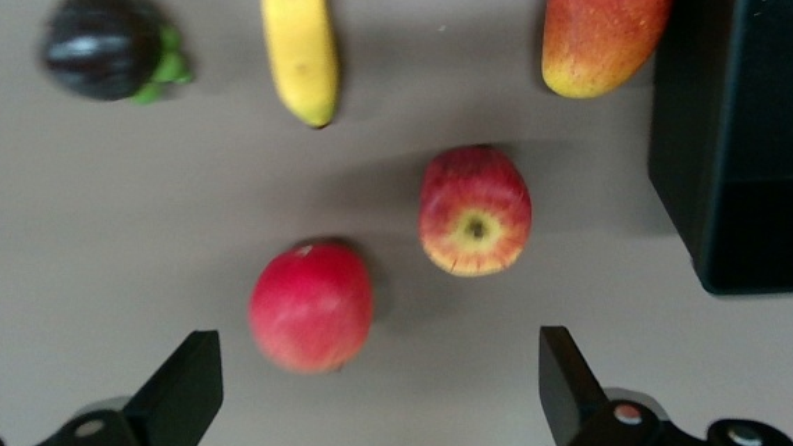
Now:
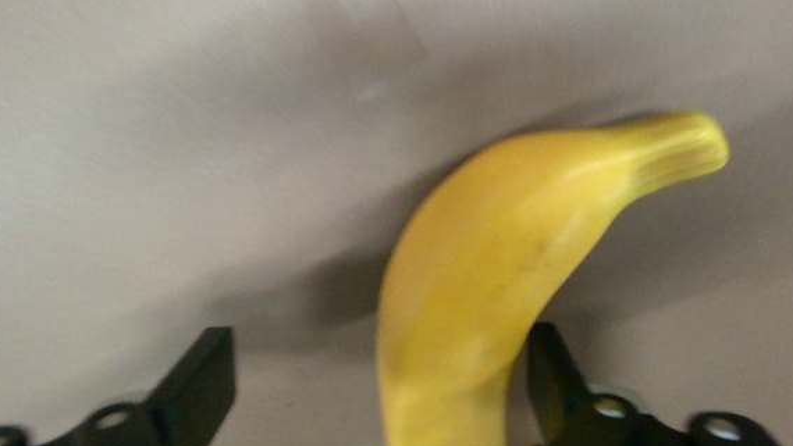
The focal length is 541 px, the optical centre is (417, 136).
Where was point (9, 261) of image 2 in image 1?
out of view
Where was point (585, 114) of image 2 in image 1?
out of view
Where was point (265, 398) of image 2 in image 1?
out of view
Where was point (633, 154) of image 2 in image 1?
out of view
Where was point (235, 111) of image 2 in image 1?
out of view
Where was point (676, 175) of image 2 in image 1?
out of view
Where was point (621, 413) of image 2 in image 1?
on the gripper
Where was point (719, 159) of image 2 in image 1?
out of view
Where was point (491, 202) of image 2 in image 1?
out of view
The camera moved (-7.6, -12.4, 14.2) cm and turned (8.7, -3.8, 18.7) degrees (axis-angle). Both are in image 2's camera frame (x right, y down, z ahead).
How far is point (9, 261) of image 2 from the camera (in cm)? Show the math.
In image 1: out of view, so can't triangulate
Depth ~ 16.2 cm
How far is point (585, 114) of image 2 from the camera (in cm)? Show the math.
In image 1: out of view, so can't triangulate
Depth ~ 15.2 cm
